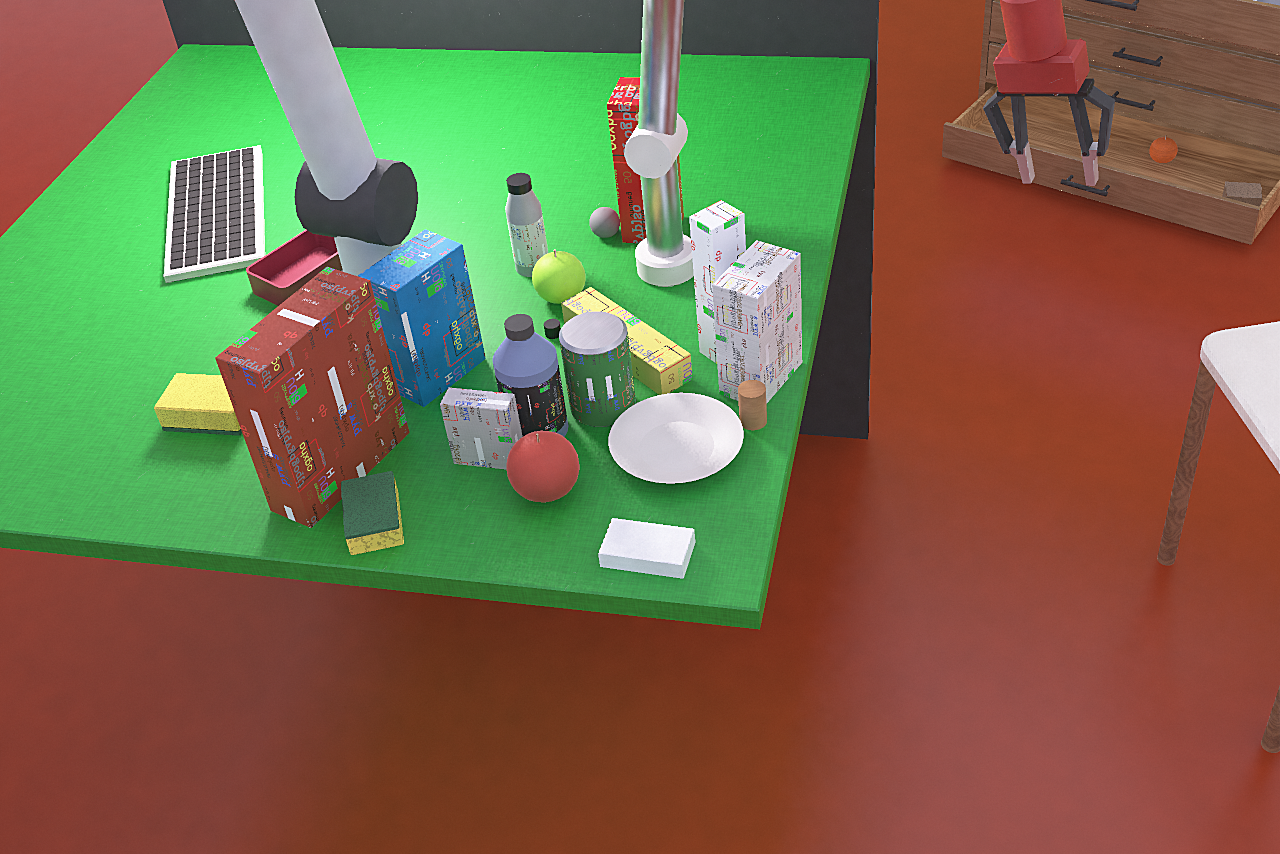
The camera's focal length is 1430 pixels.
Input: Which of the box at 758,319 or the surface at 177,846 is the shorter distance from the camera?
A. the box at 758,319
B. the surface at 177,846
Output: A. the box at 758,319
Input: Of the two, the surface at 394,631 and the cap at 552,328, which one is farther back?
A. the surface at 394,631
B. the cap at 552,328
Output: A. the surface at 394,631
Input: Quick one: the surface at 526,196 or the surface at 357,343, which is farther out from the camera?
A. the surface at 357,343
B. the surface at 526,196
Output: B. the surface at 526,196
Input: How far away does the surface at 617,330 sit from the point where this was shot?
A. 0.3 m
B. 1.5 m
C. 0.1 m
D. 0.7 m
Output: B. 1.5 m
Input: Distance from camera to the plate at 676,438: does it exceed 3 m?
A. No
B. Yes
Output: A. No
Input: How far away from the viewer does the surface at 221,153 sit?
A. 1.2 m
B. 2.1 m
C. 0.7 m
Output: B. 2.1 m
